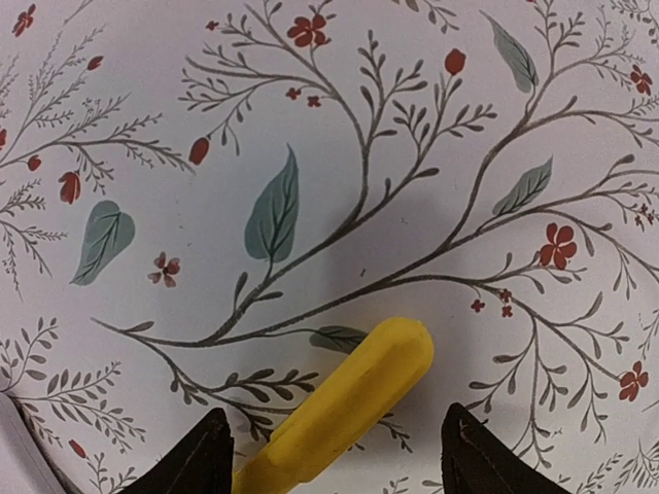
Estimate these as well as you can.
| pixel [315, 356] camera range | 0.100 metres. |
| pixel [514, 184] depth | 0.098 metres. |
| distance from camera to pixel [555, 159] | 0.098 metres. |
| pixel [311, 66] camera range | 0.097 metres. |
